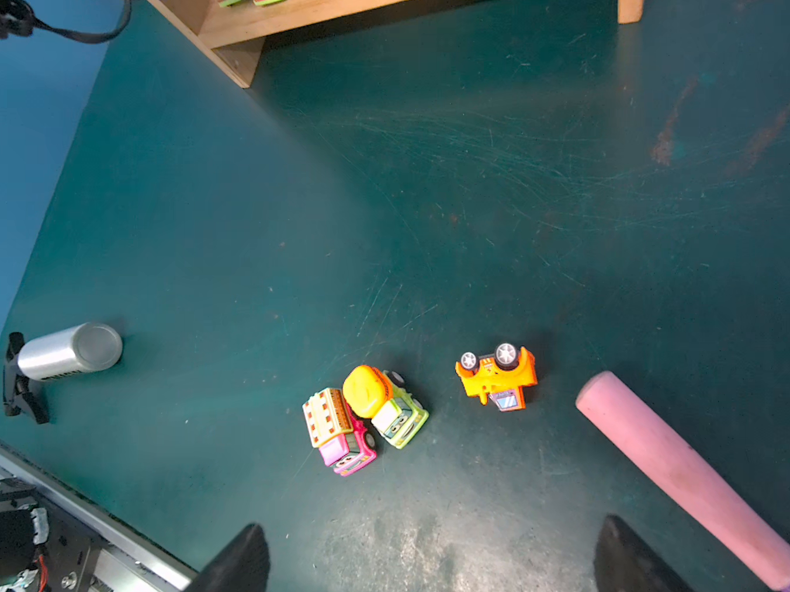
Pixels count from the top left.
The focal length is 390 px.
Seen through the front of a slide of this image, which side holds the pink handle, right or left?
right
If the orange car stays put and the pink handle is nudged so they separate, which way is the pink handle nudged, left or right, as the camera sees it?
right
Imagine looking back at the camera from the far side of the scene. Would the orange car be on your right or left compared to the silver cylinder at [81, 350]?
left
With the least rotation, the arm should get the silver cylinder at [81, 350] off the edge of the image. Should the camera yaw left or right?
right
